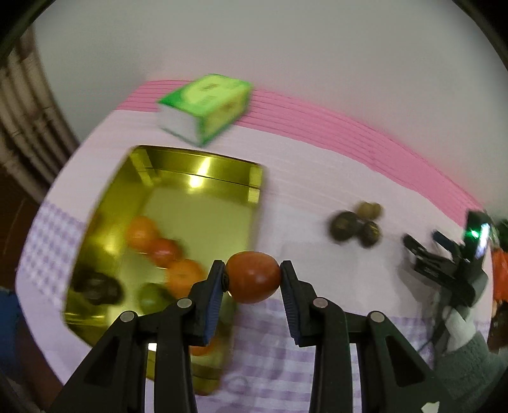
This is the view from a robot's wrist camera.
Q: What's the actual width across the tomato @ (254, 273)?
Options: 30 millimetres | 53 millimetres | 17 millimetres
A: 30 millimetres
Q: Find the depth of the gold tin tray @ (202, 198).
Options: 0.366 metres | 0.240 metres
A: 0.240 metres
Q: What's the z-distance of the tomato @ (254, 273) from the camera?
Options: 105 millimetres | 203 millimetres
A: 105 millimetres
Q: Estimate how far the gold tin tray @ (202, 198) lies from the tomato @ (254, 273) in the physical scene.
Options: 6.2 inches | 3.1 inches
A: 6.2 inches
